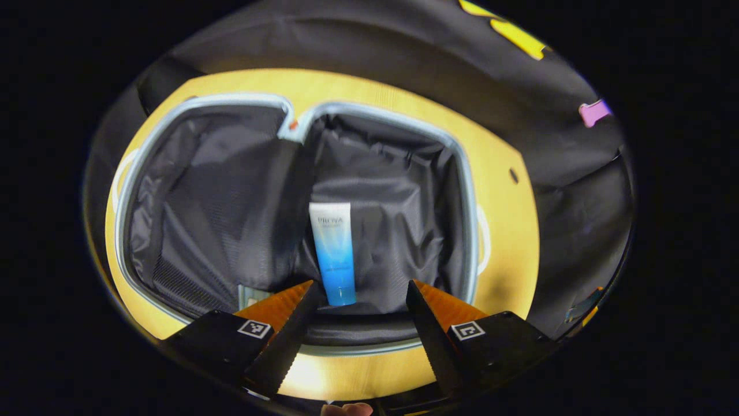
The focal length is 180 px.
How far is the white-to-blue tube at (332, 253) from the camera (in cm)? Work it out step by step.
True span ≈ 3.8 cm
Endpoints: (317, 254), (352, 252)
Apparent span = √((352 − 317)² + (254 − 252)²) = 35 px
Depth = focal length × true span ÷ apparent span = 180 × 3.8 ÷ 35 = 19.5 cm
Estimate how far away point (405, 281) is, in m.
0.21
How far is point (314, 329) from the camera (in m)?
0.16
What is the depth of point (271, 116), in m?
0.18
